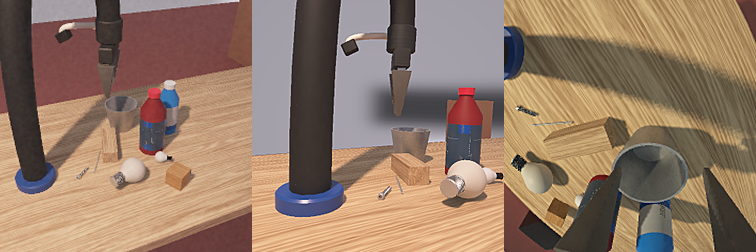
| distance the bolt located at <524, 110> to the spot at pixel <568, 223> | 29 centimetres. |
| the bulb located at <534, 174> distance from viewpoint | 28 centimetres. |
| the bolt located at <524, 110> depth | 28 centimetres. |
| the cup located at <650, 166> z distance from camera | 28 centimetres. |
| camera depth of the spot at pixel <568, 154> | 27 centimetres. |
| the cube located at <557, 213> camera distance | 33 centimetres. |
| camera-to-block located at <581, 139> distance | 25 centimetres. |
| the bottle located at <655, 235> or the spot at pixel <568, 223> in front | The bottle located at <655, 235>. |
